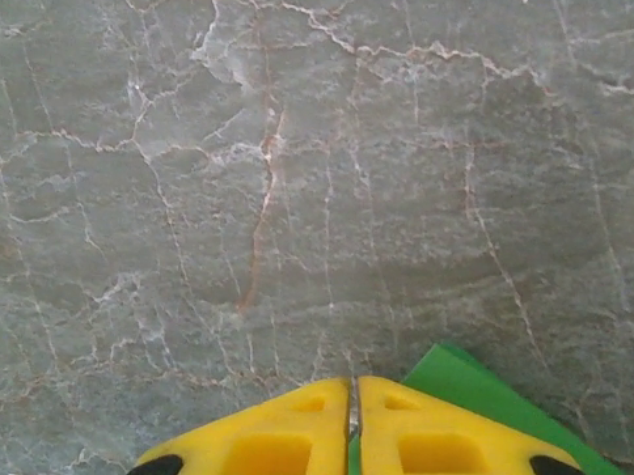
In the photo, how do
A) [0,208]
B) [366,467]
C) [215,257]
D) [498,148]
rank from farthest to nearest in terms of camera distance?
[0,208] > [215,257] > [498,148] > [366,467]

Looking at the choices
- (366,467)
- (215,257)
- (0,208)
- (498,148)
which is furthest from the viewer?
(0,208)

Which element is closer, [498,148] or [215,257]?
[498,148]

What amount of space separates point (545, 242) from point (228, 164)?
62 mm

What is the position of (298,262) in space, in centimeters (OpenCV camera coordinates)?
(-0.4, 0.5, 10.3)

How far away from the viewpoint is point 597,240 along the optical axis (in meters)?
0.082

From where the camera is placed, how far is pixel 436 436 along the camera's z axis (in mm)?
72

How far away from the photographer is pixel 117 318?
123mm

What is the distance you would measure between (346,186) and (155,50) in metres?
0.050

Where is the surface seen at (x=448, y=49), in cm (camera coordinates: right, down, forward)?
(2.3, -3.3, 8.5)

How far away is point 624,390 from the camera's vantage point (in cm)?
8.5

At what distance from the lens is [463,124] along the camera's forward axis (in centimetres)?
8.7

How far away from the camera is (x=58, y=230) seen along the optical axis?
12.5 cm

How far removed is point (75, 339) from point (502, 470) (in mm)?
105

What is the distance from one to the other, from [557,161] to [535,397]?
0.042m

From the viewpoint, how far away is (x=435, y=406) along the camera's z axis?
0.079 meters

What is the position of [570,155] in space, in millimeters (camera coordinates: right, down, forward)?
(42, -14, 81)

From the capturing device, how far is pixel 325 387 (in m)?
0.086

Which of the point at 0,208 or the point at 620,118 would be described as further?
the point at 0,208

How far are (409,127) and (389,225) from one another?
0.060 ft

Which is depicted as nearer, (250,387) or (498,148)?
(498,148)

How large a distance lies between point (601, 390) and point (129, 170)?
10.3 centimetres

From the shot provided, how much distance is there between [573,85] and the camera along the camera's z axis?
3.12 inches
